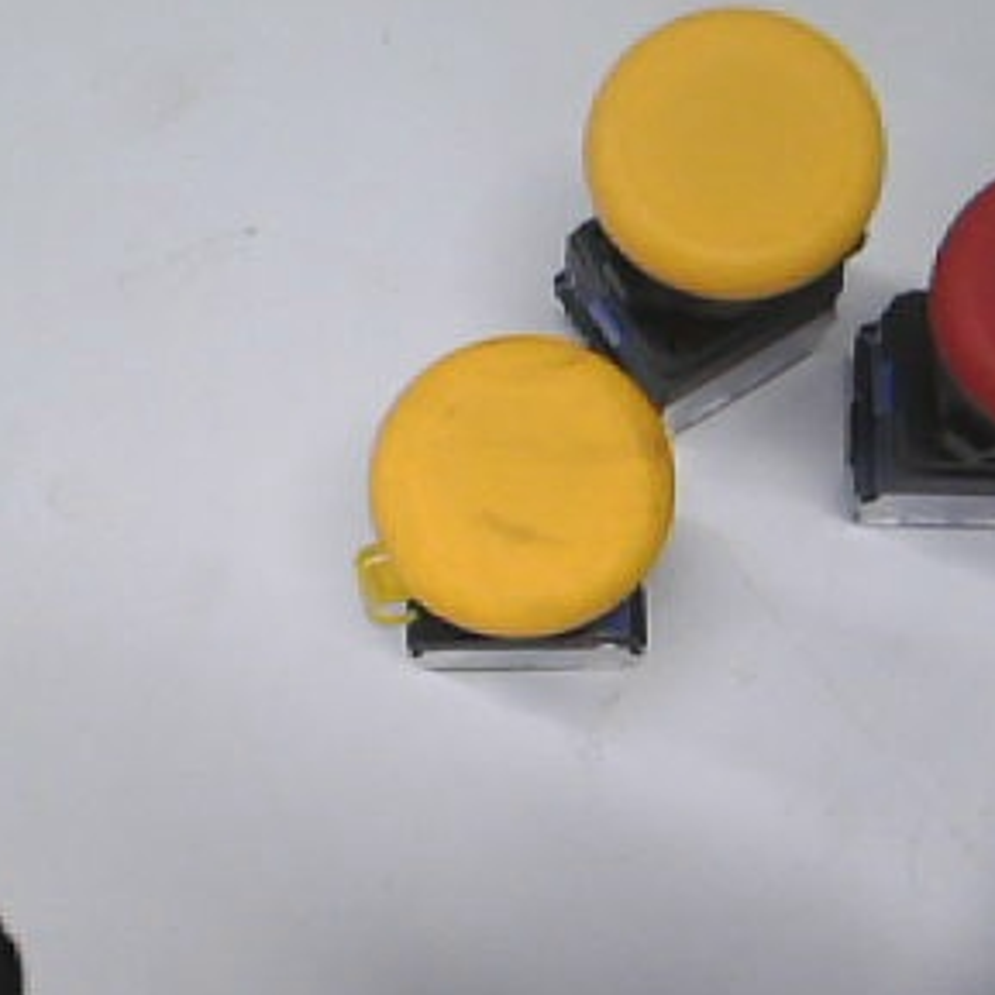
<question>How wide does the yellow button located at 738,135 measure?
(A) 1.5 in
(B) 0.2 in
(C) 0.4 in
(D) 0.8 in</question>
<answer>A</answer>
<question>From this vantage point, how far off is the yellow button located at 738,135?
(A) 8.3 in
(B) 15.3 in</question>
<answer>A</answer>
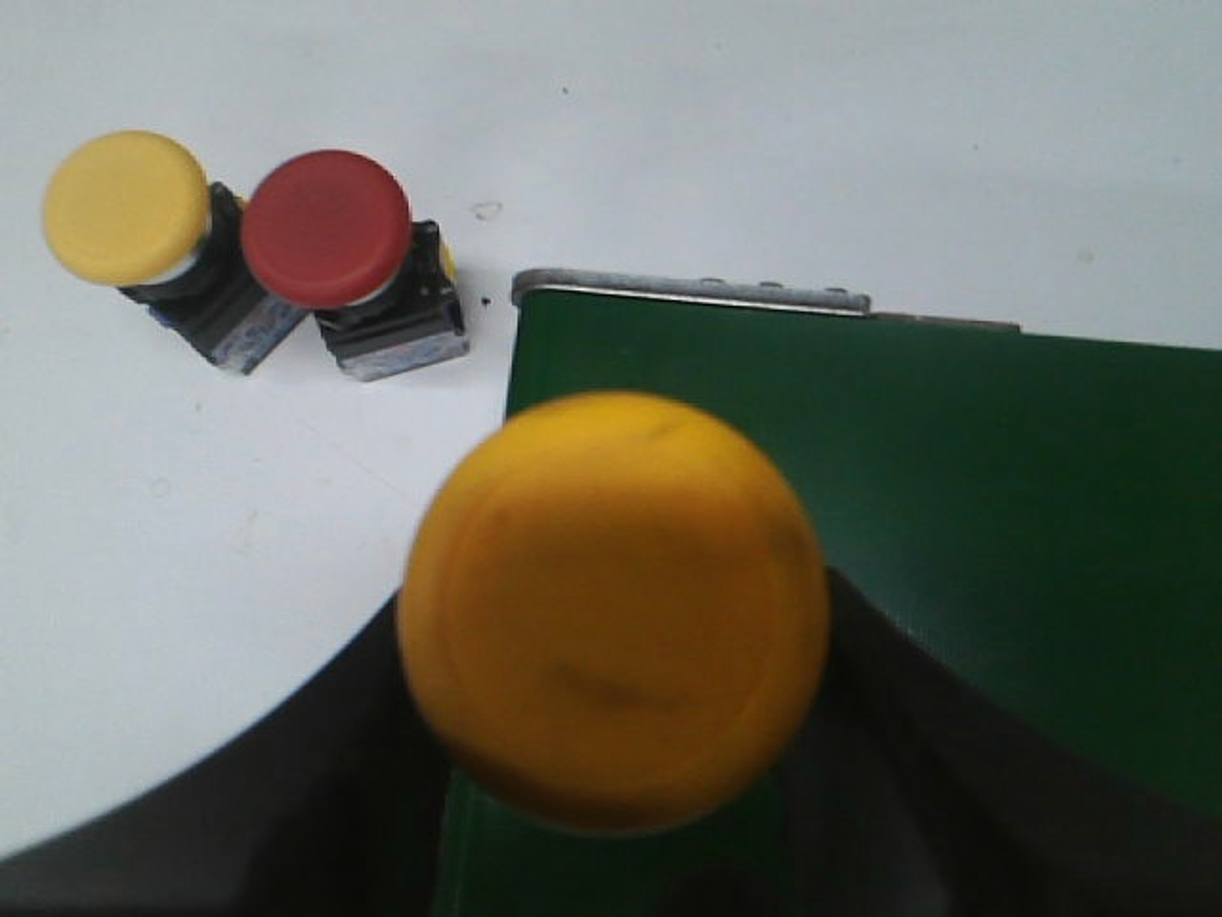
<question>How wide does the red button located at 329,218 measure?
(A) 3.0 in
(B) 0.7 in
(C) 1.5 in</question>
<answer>C</answer>
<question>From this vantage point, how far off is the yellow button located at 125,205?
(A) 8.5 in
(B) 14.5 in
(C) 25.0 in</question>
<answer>A</answer>
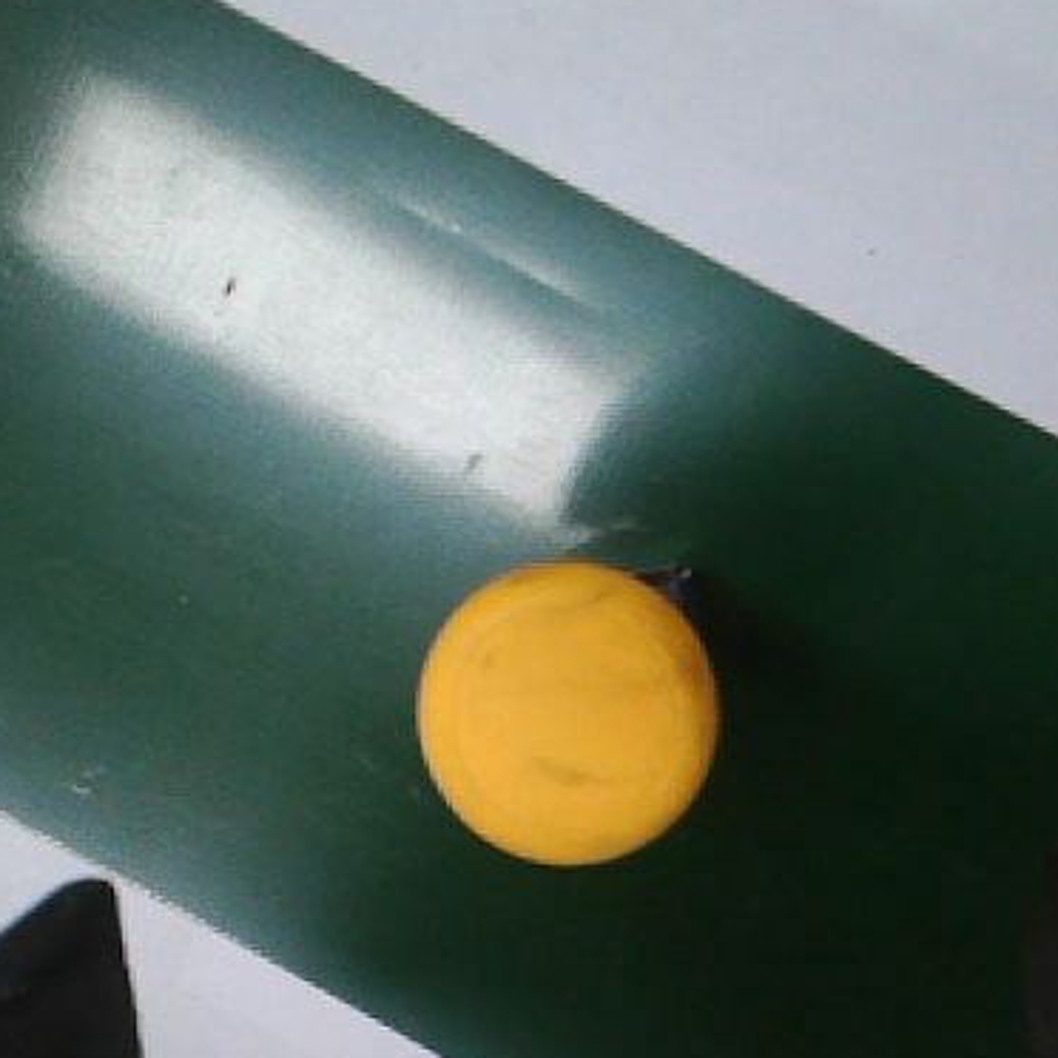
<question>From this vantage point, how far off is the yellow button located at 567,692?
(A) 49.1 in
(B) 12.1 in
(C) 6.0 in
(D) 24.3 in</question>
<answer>C</answer>
